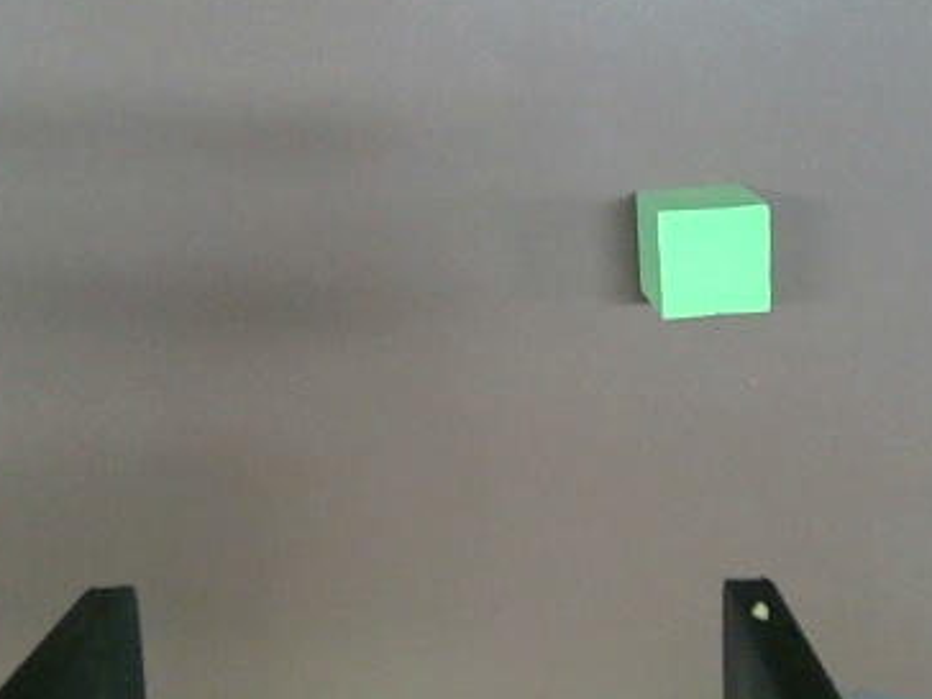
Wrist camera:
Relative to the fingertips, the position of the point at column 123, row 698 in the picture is lower.
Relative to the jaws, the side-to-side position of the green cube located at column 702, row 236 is 12.1 cm right.
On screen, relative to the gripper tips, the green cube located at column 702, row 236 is higher.
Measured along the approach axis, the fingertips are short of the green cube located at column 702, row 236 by 36.3 cm.
